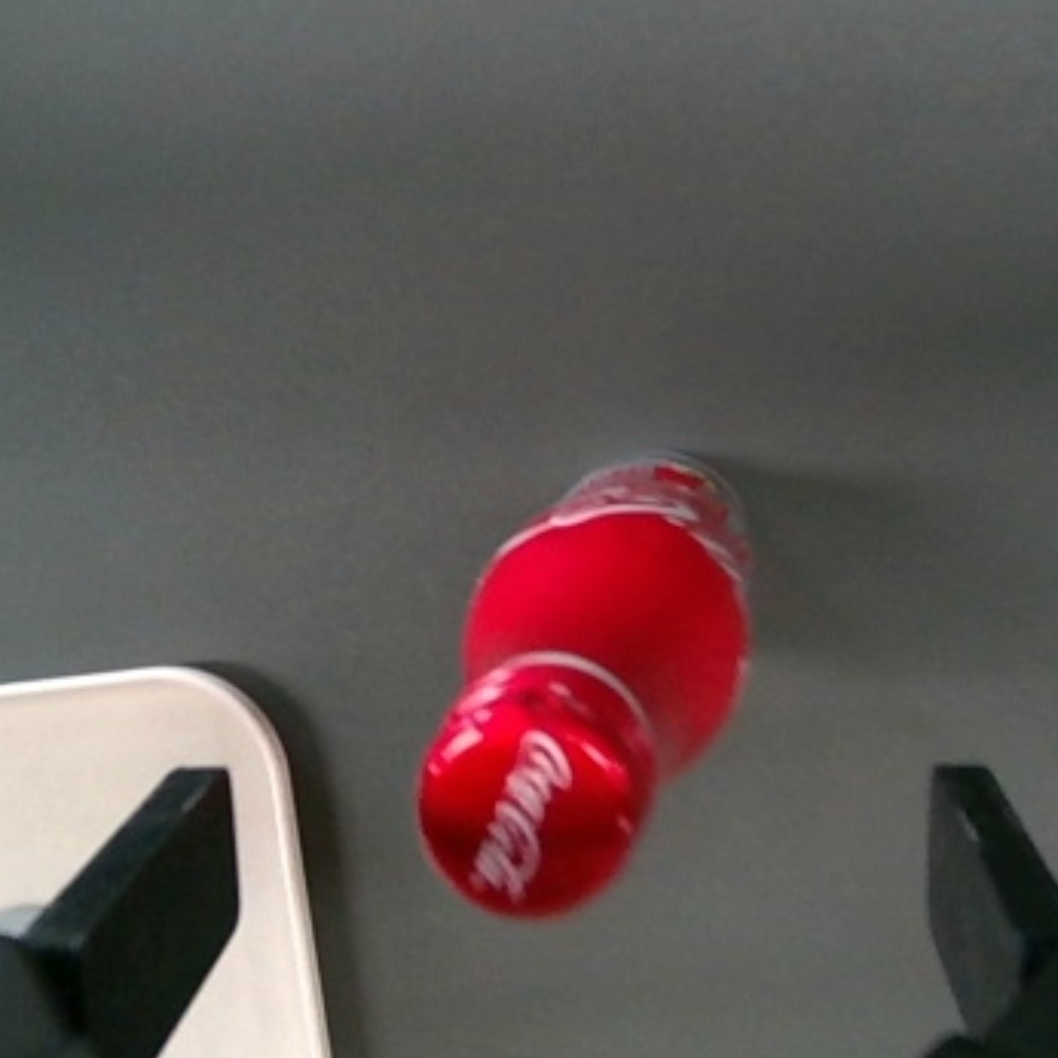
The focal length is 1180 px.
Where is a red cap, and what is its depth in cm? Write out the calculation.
Position in the image: (539, 781)
Edge pixels: (478, 903), (596, 668)
Apparent span = sqrt((596 - 478)^2 + (903 - 668)^2) = 263 px
True span: about 2.9 cm
Depth = focal length * true span / apparent span = 1180 * 2.9 / 263 = 13.0 cm
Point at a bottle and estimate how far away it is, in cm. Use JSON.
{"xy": [606, 619], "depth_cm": 16.6}
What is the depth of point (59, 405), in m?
0.32
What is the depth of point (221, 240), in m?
0.32
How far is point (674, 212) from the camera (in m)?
0.31
